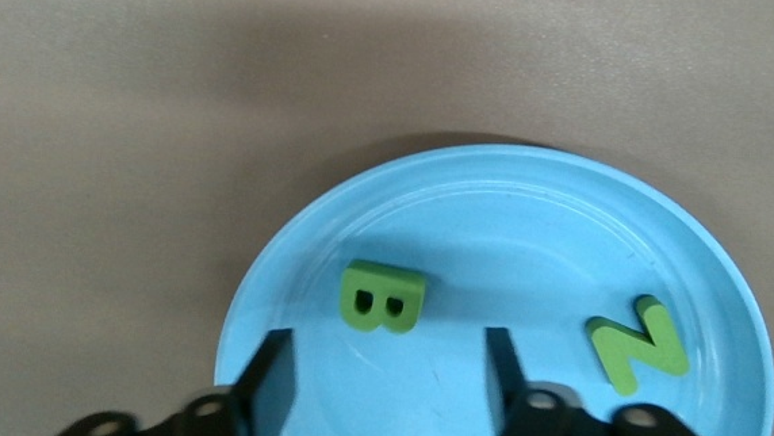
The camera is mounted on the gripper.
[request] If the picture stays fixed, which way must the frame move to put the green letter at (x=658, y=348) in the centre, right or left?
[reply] right
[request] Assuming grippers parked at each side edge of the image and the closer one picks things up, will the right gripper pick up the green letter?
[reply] yes
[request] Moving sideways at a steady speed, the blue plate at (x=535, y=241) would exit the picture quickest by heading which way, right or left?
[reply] right
